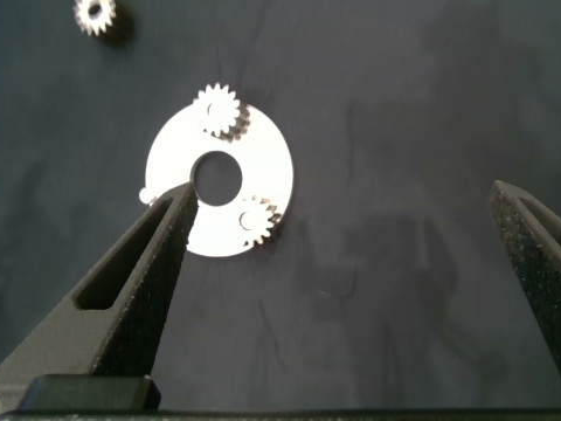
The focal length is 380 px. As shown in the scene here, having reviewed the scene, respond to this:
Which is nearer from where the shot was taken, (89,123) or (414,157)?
(414,157)

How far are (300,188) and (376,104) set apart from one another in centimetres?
9.4

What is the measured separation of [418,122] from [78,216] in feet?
1.081

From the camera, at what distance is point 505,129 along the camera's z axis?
0.283 meters

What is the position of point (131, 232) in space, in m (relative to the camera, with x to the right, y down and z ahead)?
(-0.039, 0.006, 0.102)

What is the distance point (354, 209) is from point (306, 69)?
127 mm

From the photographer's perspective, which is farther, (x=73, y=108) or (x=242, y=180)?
(x=73, y=108)

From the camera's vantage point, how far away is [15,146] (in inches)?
15.95

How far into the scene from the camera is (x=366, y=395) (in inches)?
12.27

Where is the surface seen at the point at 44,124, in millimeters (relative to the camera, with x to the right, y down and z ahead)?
(-235, -86, 396)

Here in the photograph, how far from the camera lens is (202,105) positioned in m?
0.312

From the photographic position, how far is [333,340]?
0.319 metres

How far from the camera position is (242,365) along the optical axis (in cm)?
34.1

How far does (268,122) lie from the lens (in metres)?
0.328

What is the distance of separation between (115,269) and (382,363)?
27.3 cm

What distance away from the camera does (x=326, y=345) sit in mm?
321

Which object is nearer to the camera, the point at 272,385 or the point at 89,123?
the point at 272,385

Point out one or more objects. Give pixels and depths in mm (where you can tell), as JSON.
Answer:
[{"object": "disc", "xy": [268, 164], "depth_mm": 328}, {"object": "loose gear", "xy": [96, 14]}]
